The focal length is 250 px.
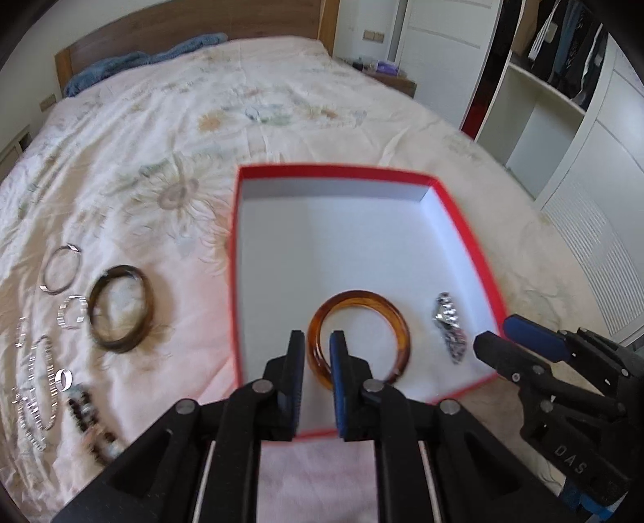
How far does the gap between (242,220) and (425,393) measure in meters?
0.207

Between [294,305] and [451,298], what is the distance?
0.138 meters

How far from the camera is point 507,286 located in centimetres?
20.9

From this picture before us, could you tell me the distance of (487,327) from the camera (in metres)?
0.182

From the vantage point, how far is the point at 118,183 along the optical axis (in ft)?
0.772

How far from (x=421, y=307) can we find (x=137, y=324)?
0.748ft

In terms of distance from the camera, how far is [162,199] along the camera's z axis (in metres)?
0.227

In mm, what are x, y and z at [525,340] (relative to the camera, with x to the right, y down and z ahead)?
(141, 52, 124)

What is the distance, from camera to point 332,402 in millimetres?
144

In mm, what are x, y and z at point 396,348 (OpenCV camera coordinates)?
(55, 63, 172)

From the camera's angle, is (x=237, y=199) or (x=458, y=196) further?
(x=458, y=196)

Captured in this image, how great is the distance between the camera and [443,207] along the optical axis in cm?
23.8

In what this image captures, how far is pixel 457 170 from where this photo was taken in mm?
308

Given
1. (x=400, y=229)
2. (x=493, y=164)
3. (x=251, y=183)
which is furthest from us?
(x=493, y=164)

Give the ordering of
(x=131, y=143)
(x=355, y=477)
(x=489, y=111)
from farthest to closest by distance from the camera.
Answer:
(x=489, y=111), (x=131, y=143), (x=355, y=477)

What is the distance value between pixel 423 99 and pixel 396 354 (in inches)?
67.88

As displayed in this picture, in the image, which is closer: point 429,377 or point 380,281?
point 429,377

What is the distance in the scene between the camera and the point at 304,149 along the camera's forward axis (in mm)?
292

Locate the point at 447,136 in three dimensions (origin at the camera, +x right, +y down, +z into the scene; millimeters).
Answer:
(240, -242, 396)

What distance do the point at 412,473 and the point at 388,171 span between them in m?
0.241

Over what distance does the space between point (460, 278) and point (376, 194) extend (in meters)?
0.120

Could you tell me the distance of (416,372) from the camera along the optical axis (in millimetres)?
164
